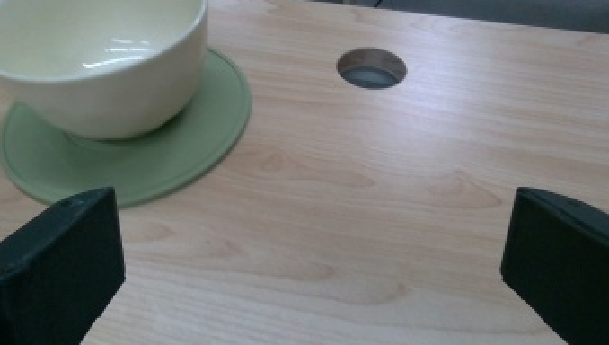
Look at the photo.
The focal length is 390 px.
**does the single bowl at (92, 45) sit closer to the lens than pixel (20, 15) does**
Nope.

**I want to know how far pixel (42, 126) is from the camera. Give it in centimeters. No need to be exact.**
Approx. 24 cm.

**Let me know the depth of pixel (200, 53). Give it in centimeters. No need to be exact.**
Approx. 21 cm.

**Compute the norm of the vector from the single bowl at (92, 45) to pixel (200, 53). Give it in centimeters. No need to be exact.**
Approx. 10 cm.

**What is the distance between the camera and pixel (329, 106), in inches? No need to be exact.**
Approx. 10 in.

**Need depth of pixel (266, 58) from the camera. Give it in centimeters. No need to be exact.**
Approx. 29 cm.

